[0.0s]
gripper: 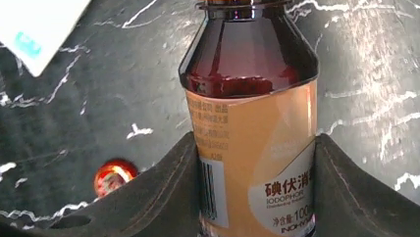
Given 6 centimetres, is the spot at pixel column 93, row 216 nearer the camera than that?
No.
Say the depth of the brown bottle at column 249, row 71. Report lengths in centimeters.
About 11.4 centimetres.
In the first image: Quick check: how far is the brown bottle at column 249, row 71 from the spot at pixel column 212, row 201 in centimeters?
About 4.3 centimetres.
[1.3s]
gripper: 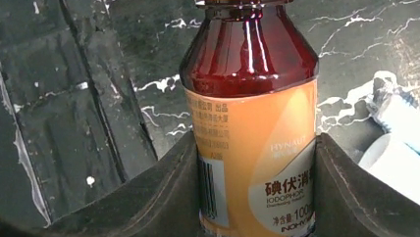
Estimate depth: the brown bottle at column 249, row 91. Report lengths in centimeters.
About 11.5 centimetres.
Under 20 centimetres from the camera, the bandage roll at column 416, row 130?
No.
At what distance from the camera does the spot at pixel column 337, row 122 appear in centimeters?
About 35.6 centimetres.
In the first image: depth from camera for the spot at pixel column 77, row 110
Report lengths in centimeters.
About 26.8 centimetres.
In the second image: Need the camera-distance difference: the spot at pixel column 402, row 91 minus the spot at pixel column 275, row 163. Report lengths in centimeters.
About 23.2 centimetres.
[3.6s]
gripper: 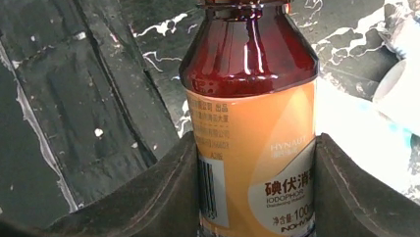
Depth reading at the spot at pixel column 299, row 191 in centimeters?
About 12.9 centimetres.
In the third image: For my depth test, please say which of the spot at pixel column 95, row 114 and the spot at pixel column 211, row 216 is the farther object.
The spot at pixel column 95, row 114.
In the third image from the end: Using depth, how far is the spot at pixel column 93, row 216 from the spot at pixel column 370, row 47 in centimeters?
About 18.3 centimetres.
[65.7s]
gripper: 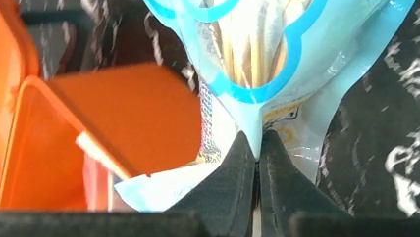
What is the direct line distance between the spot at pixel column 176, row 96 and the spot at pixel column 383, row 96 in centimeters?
About 17.3 centimetres.
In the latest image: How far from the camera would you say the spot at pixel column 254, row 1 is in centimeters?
About 10.7 centimetres.
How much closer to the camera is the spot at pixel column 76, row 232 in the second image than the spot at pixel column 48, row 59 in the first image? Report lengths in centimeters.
17.5 centimetres.
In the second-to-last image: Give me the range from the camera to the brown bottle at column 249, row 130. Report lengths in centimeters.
About 11.9 centimetres.
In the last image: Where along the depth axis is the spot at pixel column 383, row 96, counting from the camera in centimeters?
About 28.2 centimetres.
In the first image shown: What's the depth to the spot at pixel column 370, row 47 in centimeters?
About 21.9 centimetres.
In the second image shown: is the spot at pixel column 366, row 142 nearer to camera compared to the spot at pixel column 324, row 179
No.
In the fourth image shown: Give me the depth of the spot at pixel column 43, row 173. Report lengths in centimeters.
About 41.5 centimetres.
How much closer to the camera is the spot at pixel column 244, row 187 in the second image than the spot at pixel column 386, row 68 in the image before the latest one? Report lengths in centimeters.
20.7 centimetres.
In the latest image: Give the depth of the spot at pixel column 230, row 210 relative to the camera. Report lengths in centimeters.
About 8.2 centimetres.
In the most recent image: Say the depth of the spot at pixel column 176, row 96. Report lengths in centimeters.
About 37.3 centimetres.
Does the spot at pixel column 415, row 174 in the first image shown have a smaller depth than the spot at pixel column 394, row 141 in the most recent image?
Yes.
